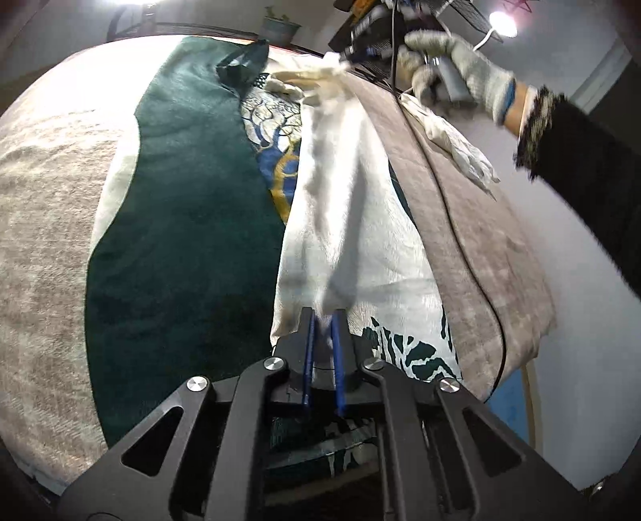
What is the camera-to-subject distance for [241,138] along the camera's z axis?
0.17 meters

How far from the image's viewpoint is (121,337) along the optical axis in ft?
0.27

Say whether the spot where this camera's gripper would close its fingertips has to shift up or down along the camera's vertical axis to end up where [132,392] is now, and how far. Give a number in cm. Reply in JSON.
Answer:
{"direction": "down", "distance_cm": 2.5}

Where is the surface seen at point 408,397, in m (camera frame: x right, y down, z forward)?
(0.025, 0.042, 0.062)

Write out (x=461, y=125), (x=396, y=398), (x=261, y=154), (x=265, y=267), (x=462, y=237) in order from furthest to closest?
(x=461, y=125) → (x=462, y=237) → (x=261, y=154) → (x=265, y=267) → (x=396, y=398)

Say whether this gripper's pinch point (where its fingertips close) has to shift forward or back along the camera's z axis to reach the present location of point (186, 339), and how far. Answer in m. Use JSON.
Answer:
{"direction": "back", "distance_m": 0.033}

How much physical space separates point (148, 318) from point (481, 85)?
316 mm

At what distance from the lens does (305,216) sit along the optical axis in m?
0.16

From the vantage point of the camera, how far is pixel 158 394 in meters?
0.08

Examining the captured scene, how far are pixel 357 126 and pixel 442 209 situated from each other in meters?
0.14

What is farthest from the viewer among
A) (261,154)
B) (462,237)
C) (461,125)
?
(461,125)

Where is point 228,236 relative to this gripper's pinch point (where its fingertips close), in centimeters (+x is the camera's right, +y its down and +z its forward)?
(-5.3, -4.6, 0.2)

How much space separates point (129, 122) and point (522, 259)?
638 millimetres

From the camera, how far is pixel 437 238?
241 mm

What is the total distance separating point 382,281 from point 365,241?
0.099ft

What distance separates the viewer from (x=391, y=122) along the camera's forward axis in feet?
1.23

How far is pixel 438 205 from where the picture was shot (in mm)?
283

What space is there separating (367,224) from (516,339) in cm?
25.6

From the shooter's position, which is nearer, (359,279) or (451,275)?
(359,279)

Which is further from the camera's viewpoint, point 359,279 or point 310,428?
point 359,279

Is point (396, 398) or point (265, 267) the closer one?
point (396, 398)

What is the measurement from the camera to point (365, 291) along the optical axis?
152mm

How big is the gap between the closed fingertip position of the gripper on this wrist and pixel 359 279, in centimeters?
3.8

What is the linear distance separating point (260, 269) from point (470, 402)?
11.6 cm

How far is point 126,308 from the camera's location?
8.9 cm

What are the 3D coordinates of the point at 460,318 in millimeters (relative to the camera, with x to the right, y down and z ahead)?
(125, 57, 197)

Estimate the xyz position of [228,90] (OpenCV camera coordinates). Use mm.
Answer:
(-98, -170, 201)
